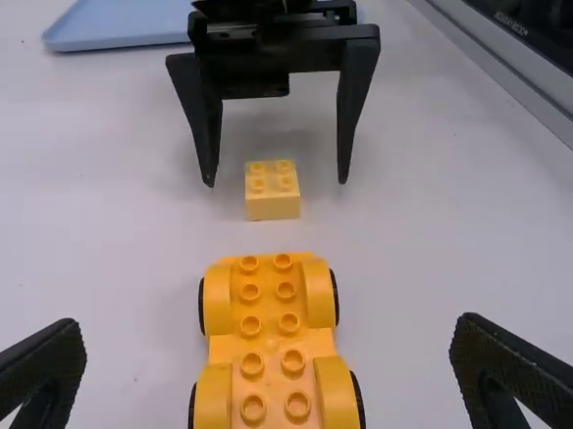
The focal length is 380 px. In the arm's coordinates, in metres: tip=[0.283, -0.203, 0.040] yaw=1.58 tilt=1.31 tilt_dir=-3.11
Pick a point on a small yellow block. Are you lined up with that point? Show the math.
Small yellow block: at (273, 193)
Where the gripper would land if lowered vertically: (285, 417)
Offset right in the picture ~ -0.003 m
Offset up in the picture ~ 0.122 m
Picture right, in the arm's axes = (cos(yaw), sin(yaw)) = (cos(1.58), sin(1.58)) = (-0.009, 1.000)
Picture up, in the arm's axes = (-sin(yaw), cos(yaw)) = (-1.000, -0.009)
Move = offset right * picture right + offset up * picture up = -0.003 * (-0.009, 1.000) + 0.122 * (-1.000, -0.009) = (-0.122, -0.004) m
New position = tip + move = (0.283, -0.203) + (-0.122, -0.004) = (0.161, -0.207) m
Distance to move = sqrt((-0.122)**2 + (-0.004)**2) = 0.122 m
Lined up (within 0.02 m)? 0.122 >= 0.02, so no
